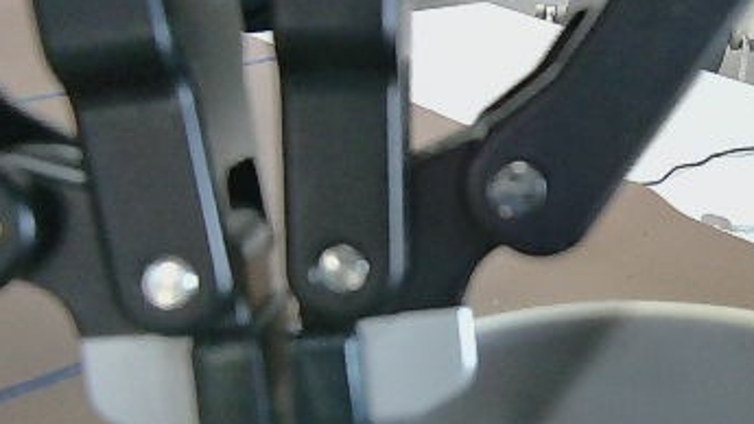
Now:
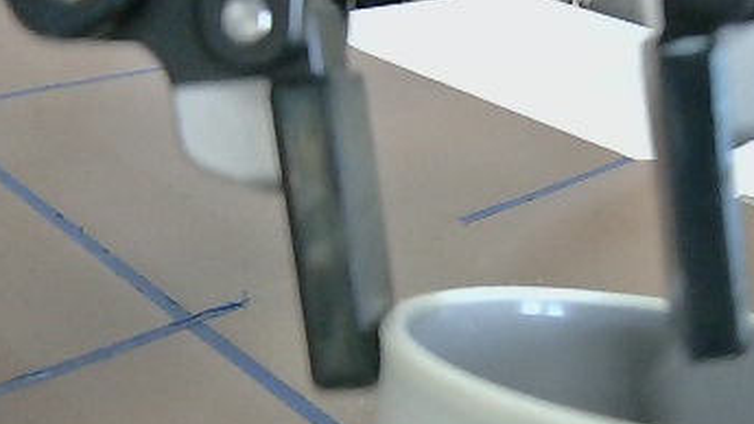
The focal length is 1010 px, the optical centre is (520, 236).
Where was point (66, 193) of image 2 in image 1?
hidden
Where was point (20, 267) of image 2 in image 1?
out of view
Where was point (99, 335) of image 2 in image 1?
[40, 360]
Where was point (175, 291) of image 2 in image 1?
hidden
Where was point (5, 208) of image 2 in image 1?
out of view
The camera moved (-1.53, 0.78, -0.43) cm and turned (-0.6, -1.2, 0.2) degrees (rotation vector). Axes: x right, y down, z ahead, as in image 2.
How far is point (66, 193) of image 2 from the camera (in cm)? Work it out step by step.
Match in image 1: hidden, so can't triangulate
Estimated depth ≈ 69.1 cm
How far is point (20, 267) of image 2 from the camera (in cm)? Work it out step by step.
Match in image 1: out of view, so can't triangulate
Estimated depth ≈ 59.4 cm
